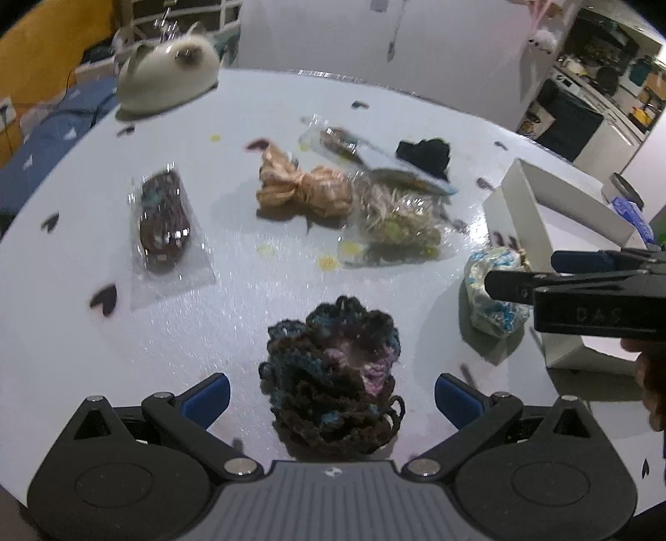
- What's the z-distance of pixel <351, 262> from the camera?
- 10.3 in
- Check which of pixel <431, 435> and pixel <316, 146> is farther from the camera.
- Pixel <316, 146>
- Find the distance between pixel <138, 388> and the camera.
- 7.2 in
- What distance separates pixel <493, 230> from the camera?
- 12.5 in
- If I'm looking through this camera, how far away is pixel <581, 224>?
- 14.8 in
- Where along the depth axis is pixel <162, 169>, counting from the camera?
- 11.3 in
